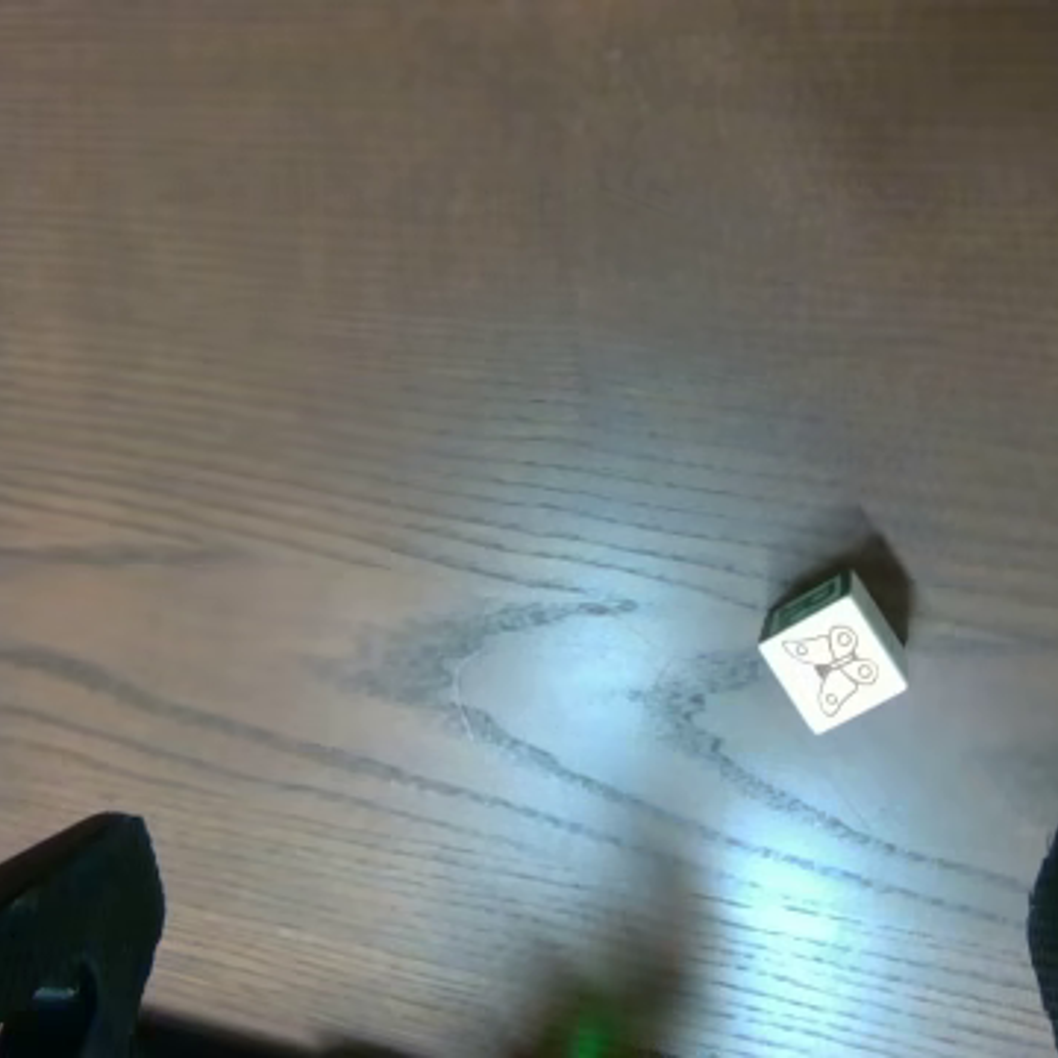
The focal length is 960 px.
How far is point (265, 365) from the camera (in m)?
0.319
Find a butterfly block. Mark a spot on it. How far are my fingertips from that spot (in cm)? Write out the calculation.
Where the fingertips would meet: at (577, 868), depth ~ 9.5 cm
Butterfly block: at (830, 645), depth ~ 25.9 cm
Forward = object depth - fingertip depth = 25.9 - 9.5 = 16.4 cm
Right of the fingertips ~ 6.7 cm
Down from the fingertips ~ -0.3 cm
Straight-line distance = sqrt(forward**2 + right**2 + down**2) = sqrt(16.4**2 + 6.7**2 + (-0.3)**2) = 17.7 cm
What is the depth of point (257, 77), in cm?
29.9
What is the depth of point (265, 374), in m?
0.319
